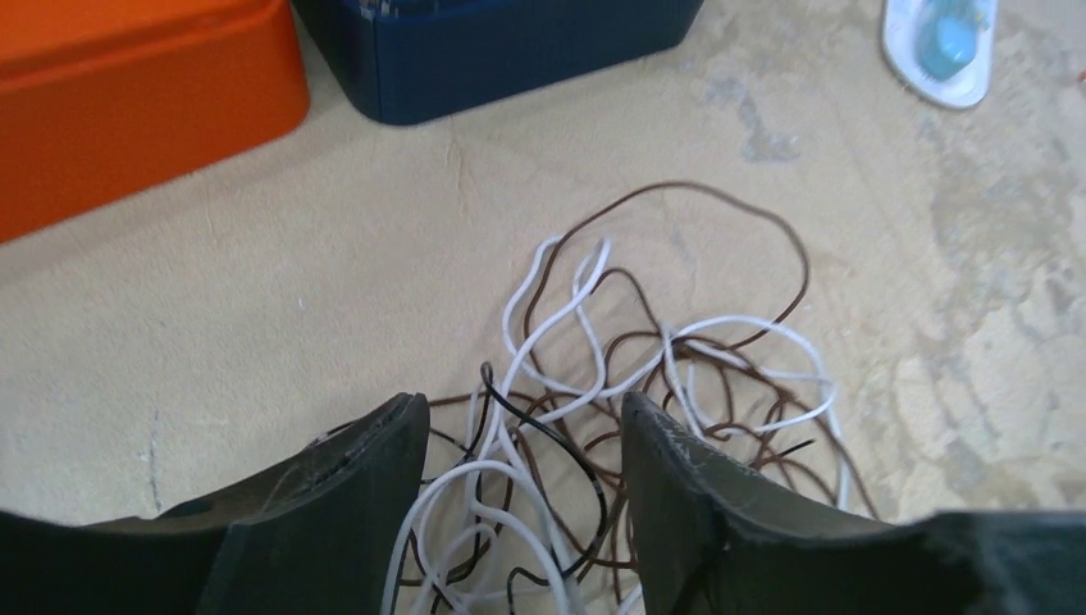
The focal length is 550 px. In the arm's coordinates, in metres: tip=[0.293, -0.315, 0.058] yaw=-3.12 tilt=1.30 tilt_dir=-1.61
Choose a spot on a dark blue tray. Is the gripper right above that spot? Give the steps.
Dark blue tray: pixel (428, 58)
Where the gripper would land: (503, 439)
Error right in the picture ≈ -0.037 m
Error up in the picture ≈ 0.129 m
Picture right, in the arm's axes = (cos(yaw), sin(yaw)) = (cos(-3.12), sin(-3.12)) = (-1.000, -0.022)
Picture up, in the arm's axes = (-sin(yaw), cos(yaw)) = (0.022, -1.000)
Move = error right × picture right + error up × picture up = -0.037 × (-1.000, -0.022) + 0.129 × (0.022, -1.000) = (0.040, -0.128) m
New position = tip + move = (0.293, -0.315) + (0.040, -0.128) = (0.333, -0.443) m
Length of the move = √(0.040² + (-0.128)²) = 0.134 m
Lined up (within 0.02 m)? 0.134 ≥ 0.02, so no
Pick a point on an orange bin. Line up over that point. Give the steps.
Orange bin: pixel (153, 83)
Where the gripper would land: (503, 439)
Error right in the picture ≈ -0.115 m
Error up in the picture ≈ 0.092 m
Picture right, in the arm's axes = (cos(yaw), sin(yaw)) = (cos(-3.12), sin(-3.12)) = (-1.000, -0.022)
Picture up, in the arm's axes = (-sin(yaw), cos(yaw)) = (0.022, -1.000)
Move = error right × picture right + error up × picture up = -0.115 × (-1.000, -0.022) + 0.092 × (0.022, -1.000) = (0.117, -0.089) m
New position = tip + move = (0.293, -0.315) + (0.117, -0.089) = (0.410, -0.404) m
Length of the move = √(0.117² + (-0.089)²) = 0.147 m
Lined up to begin with (within 0.02 m)? 0.147 ≥ 0.02, so no
